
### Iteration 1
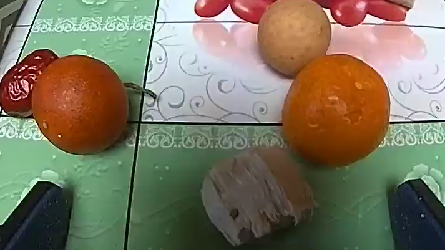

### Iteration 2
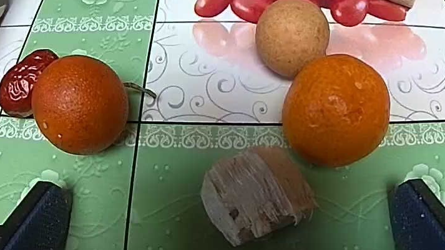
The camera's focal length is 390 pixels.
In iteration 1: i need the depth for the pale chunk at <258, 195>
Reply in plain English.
The pale chunk at <258, 195> appears at a camera distance of 0.092 m.
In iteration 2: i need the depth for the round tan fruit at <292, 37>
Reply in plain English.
From the lens, the round tan fruit at <292, 37> is about 0.124 m away.
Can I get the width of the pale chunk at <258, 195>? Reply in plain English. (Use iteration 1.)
The true width of the pale chunk at <258, 195> is 0.027 m.
